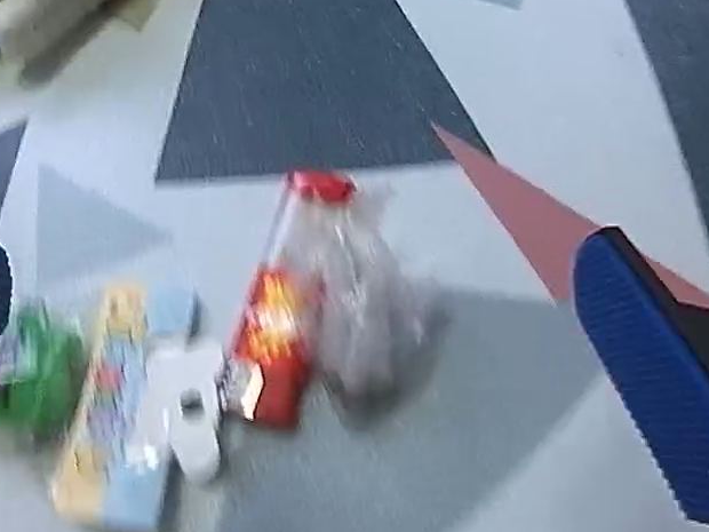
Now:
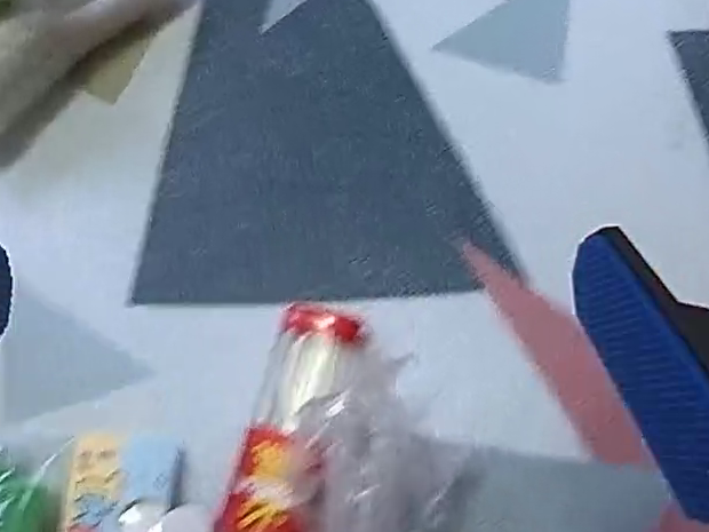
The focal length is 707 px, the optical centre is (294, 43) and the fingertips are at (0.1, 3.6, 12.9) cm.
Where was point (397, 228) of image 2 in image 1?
[382, 117]
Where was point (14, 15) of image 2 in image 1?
out of view
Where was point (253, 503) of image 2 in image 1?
[260, 328]
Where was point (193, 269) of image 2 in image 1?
[209, 155]
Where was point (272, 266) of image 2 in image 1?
[276, 149]
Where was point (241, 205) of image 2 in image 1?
[250, 105]
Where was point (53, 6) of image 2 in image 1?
out of view
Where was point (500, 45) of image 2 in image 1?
out of view
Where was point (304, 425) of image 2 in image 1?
[304, 267]
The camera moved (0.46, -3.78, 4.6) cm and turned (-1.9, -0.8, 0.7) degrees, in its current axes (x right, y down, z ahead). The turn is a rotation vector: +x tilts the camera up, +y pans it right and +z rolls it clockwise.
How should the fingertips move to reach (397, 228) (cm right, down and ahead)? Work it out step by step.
Match in image 1: (382, 117)
Lens distortion: small
Corrected for the turn = (382, 117) rotated by (1.9, 0.8, -0.7) degrees = (393, 92)
Parallax in y = 92 - 228 = -136 px
Pixels from centre = 92 - 43 = 49 px
Depth = (focal length * move down - pixels from centre * move ahead) / parallax = (707 * (-3.78) - 49 * 4.6) / (-136) = (-2672.46 - 225.4) / (-136) = -2897.86 / (-136) = 21.3 cm
Right of the camera ≈ 3.2 cm
Down from the camera ≈ 5.7 cm
From the fingertips = (right, down, depth) - fingertips = (3.2, 5.7, 21.3) - (0.1, 3.6, 12.9) = (3.1, 2.1, 8.4) cm
Between the fingers? no
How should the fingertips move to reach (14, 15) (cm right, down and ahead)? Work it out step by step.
Match in image 1: out of view, so can't triangulate
Depth ≈ 24.8 cm
Right of the camera ≈ -10.4 cm
Down from the camera ≈ -1.1 cm
From the fingertips = (right, down, depth) - fingertips = (-10.4, -1.1, 24.8) - (0.1, 3.6, 12.9) = (-10.5, -4.7, 11.9) cm
Between the fingers? no
